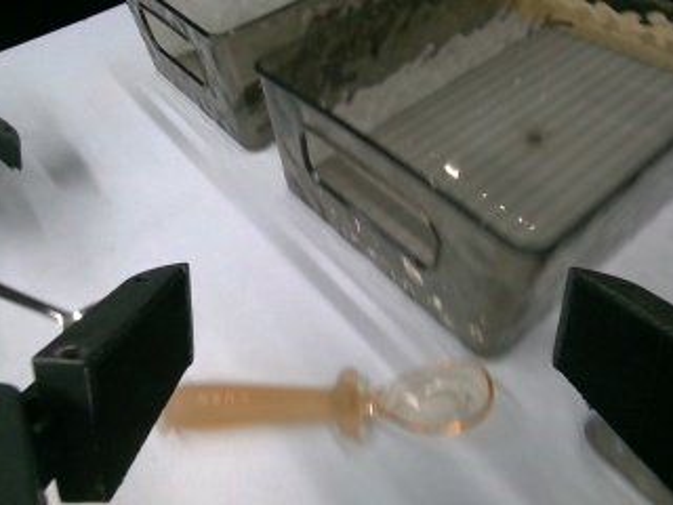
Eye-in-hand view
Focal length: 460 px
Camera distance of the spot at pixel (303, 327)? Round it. roughly 21 centimeters
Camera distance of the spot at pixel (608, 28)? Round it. roughly 32 centimeters
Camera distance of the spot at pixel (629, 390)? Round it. roughly 8 centimeters
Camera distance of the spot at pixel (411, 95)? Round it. roughly 29 centimeters
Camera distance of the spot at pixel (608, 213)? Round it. roughly 15 centimeters
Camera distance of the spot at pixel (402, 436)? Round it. roughly 18 centimeters
